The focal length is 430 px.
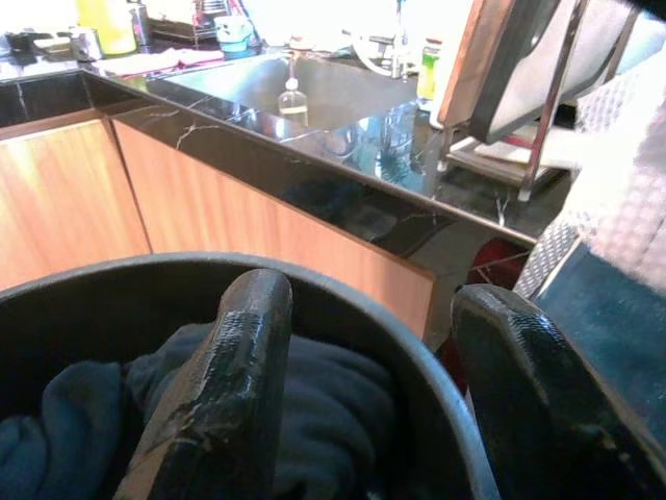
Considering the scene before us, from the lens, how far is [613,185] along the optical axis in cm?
26.2

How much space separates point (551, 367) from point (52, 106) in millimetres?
1234

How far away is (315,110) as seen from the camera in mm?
975

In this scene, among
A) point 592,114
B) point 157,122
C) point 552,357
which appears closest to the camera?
point 552,357

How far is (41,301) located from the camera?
24.8cm

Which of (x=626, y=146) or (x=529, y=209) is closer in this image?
(x=626, y=146)

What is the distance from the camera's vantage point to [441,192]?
0.493 meters

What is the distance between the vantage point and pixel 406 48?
94.1cm

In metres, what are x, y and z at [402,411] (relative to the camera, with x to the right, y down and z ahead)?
(0.031, 0.078, 0.205)

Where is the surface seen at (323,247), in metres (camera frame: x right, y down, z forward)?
(-0.024, -0.003, 0.715)

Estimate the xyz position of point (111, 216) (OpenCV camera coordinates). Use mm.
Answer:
(-650, -95, 1223)

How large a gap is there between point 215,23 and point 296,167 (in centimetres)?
80.2

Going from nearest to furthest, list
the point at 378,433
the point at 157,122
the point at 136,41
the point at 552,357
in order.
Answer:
the point at 552,357 < the point at 378,433 < the point at 157,122 < the point at 136,41

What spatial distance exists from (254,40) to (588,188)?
1217 mm

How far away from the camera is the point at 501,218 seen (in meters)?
0.441

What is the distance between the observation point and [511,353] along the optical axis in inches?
2.85

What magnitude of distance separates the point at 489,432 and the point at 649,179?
0.215 meters

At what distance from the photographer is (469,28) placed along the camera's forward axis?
390 millimetres

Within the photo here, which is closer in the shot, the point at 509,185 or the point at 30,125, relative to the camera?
the point at 509,185

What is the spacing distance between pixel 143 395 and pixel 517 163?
44.8 centimetres

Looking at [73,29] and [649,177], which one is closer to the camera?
[649,177]

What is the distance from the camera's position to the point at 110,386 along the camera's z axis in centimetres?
22.3

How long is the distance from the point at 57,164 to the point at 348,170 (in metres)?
0.871
